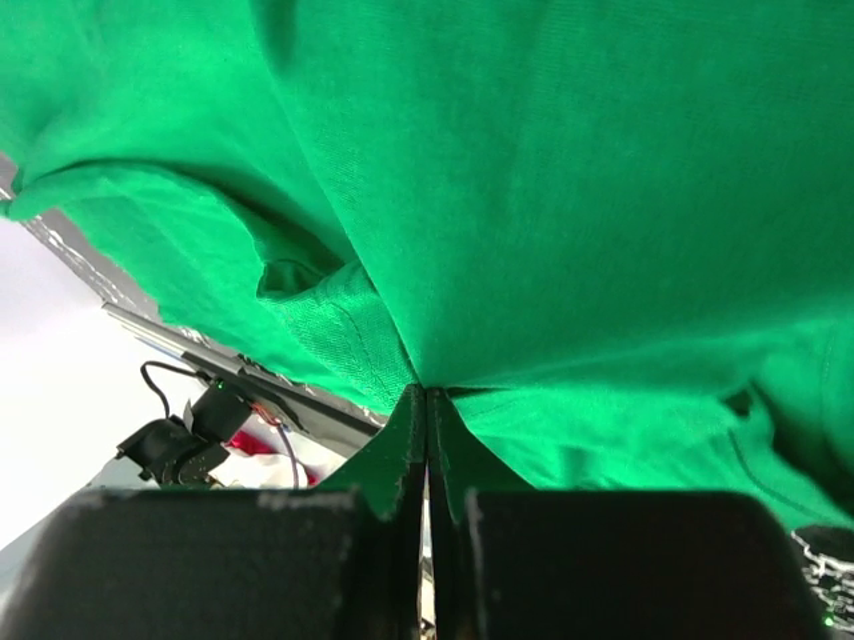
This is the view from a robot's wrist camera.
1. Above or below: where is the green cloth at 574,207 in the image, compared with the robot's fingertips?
above
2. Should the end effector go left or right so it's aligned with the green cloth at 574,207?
right
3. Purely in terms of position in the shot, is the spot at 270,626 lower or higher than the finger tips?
lower
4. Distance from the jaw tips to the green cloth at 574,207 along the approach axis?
4.0 centimetres
